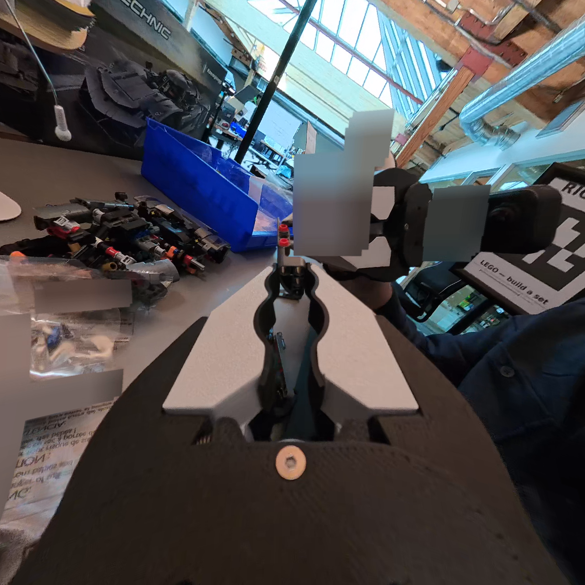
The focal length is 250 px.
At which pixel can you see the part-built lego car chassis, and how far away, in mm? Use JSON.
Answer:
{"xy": [126, 234], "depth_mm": 230}

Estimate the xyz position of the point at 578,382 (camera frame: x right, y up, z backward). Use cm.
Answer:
(28.2, -8.8, -24.2)

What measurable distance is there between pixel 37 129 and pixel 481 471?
0.601 meters

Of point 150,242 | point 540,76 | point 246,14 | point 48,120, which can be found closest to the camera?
point 150,242

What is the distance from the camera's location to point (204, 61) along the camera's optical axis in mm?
538

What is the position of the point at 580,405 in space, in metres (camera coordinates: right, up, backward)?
(0.271, -0.107, -0.231)

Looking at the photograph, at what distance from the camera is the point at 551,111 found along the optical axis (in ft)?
10.022

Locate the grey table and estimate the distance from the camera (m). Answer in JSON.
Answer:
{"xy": [63, 171], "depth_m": 0.351}

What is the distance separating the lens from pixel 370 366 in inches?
2.90

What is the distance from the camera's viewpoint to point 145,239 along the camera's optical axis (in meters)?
0.247

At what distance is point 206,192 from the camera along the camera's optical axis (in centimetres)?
43.5

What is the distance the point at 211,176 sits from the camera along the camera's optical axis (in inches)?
16.50

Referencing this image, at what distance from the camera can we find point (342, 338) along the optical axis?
84 mm

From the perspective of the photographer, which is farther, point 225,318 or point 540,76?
point 540,76

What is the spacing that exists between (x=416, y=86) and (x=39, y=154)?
6292 millimetres

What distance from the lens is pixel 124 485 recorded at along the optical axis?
49 mm

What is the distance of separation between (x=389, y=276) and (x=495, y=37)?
460.7 centimetres

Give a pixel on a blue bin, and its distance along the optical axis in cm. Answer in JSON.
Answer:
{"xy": [202, 196], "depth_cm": 44.1}

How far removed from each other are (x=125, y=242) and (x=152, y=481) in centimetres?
25.0

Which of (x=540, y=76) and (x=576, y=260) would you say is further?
(x=540, y=76)
